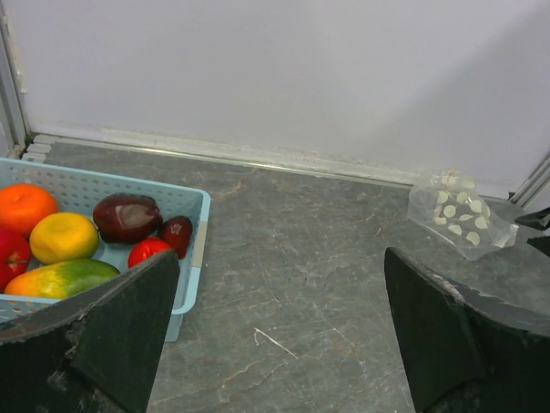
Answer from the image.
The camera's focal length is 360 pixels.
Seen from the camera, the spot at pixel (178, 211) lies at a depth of 55.1 cm.
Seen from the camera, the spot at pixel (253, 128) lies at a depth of 74.6 cm.
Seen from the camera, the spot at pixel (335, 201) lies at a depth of 73.2 cm.
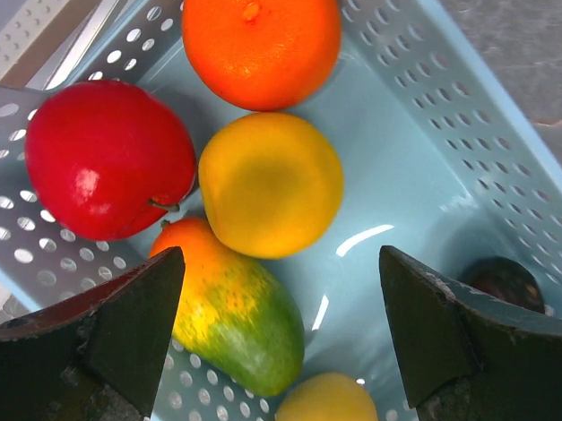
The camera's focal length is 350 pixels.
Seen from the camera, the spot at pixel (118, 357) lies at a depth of 9.1 cm.
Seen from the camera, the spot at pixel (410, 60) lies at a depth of 15.9 cm.
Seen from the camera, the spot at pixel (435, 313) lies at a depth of 9.3 cm.
